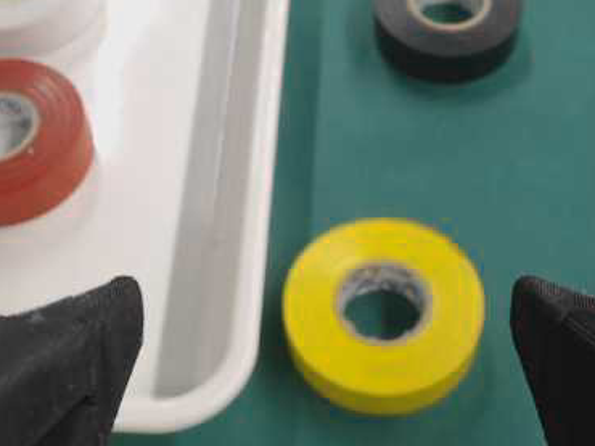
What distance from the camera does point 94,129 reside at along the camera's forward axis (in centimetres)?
45.0

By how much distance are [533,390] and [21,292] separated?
29.1 centimetres

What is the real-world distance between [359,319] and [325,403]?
37 mm

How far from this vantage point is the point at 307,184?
43.3 cm

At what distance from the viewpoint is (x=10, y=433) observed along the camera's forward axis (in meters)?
0.11

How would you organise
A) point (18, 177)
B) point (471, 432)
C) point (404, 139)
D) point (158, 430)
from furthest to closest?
1. point (404, 139)
2. point (18, 177)
3. point (471, 432)
4. point (158, 430)

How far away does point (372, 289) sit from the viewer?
1.315 ft

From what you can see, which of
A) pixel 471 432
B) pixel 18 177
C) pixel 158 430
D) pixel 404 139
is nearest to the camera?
pixel 158 430

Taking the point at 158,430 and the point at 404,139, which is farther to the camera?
the point at 404,139

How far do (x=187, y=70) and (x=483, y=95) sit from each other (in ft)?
0.44

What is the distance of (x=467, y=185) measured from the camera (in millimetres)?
430

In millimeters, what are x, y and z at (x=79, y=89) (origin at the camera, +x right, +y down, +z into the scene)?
(-98, -60, 463)

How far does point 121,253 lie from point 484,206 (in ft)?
0.49

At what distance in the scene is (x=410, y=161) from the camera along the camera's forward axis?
1.437 ft

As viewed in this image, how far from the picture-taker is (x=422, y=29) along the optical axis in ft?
1.49

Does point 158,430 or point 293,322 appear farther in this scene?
point 293,322

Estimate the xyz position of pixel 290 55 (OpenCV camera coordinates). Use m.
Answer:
(-0.003, -0.077, 0.473)

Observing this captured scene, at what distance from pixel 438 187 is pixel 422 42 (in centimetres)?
6.7

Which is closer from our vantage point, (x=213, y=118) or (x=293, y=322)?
(x=293, y=322)

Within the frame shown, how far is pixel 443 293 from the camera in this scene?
0.38 m

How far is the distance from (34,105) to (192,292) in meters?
0.10

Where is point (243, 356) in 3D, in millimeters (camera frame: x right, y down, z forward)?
(-18, 45, 342)

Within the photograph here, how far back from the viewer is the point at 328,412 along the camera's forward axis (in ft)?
1.23
